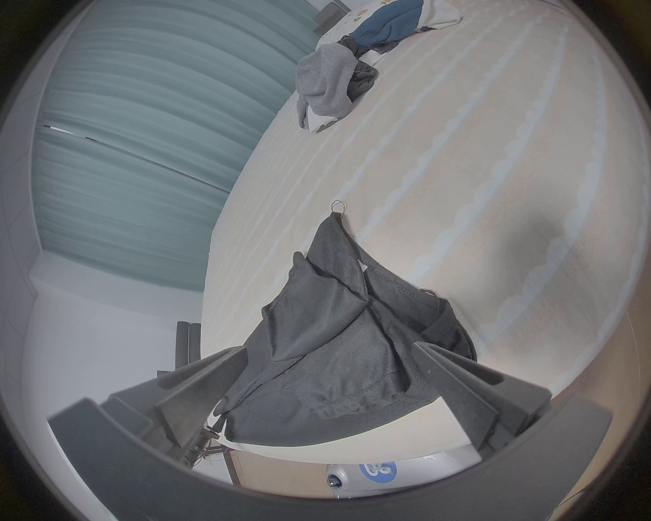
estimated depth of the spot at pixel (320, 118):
32.1 cm.
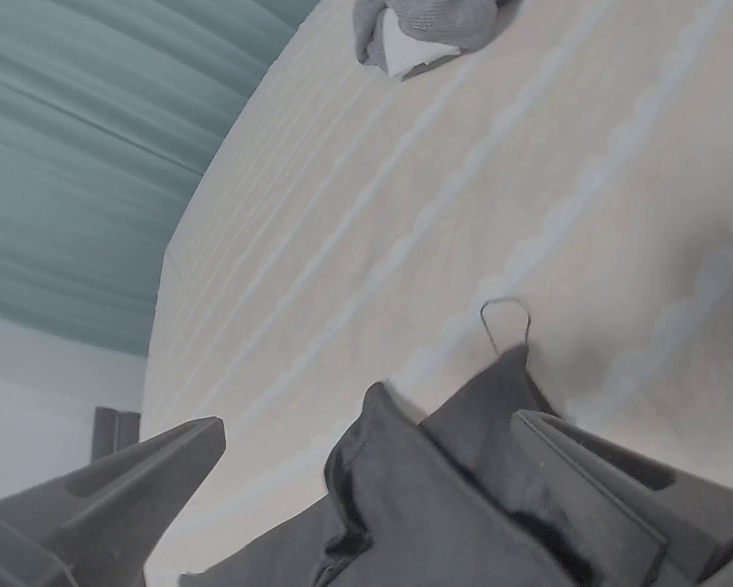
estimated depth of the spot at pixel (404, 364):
20.1 cm.
